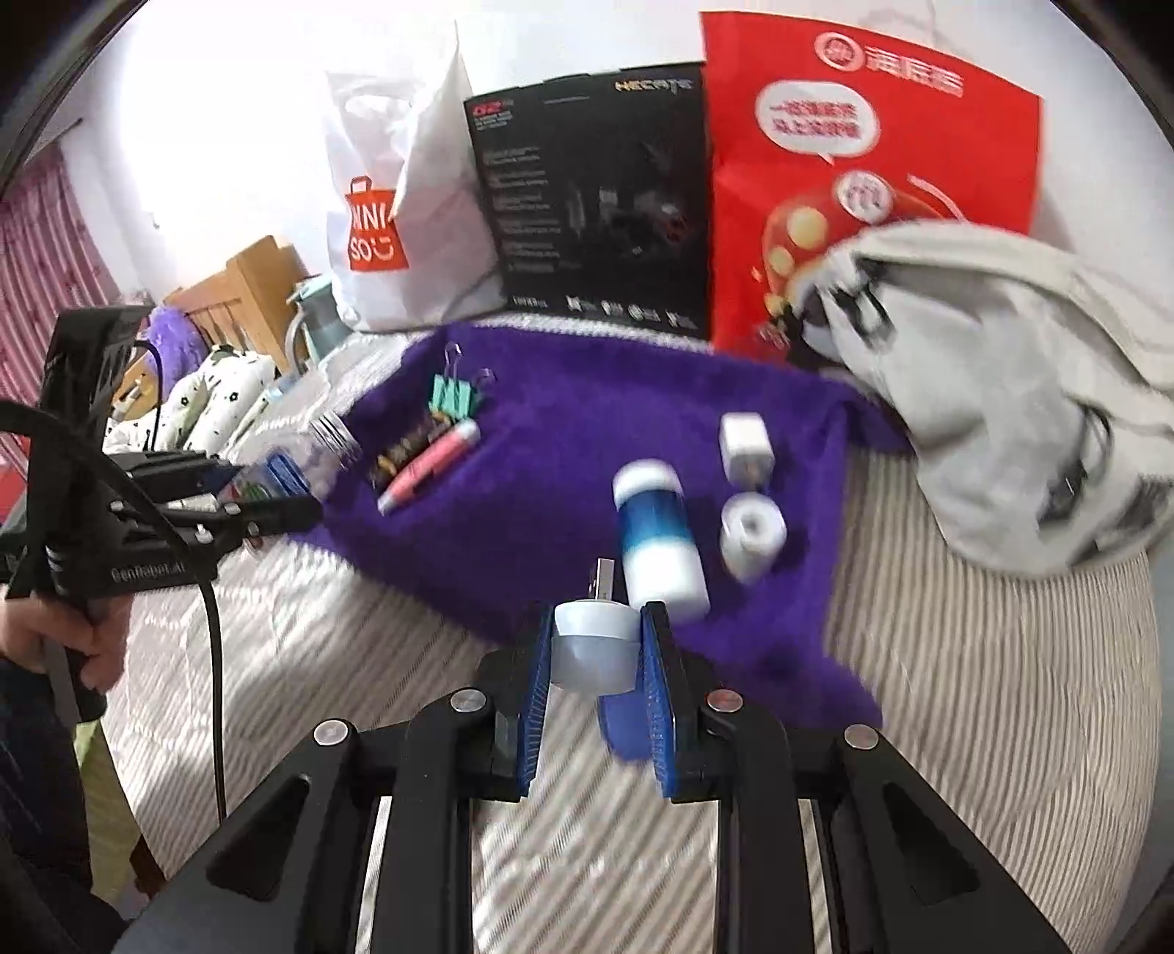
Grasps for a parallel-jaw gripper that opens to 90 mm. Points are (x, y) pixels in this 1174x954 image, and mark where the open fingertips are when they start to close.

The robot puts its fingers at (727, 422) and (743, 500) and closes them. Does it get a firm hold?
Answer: Yes

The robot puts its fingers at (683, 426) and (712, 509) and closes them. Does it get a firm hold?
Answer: No

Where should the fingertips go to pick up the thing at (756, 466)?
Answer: [[705, 462], [777, 456]]

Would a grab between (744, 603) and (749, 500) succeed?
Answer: Yes

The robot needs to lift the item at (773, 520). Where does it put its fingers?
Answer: [[699, 536], [795, 562]]

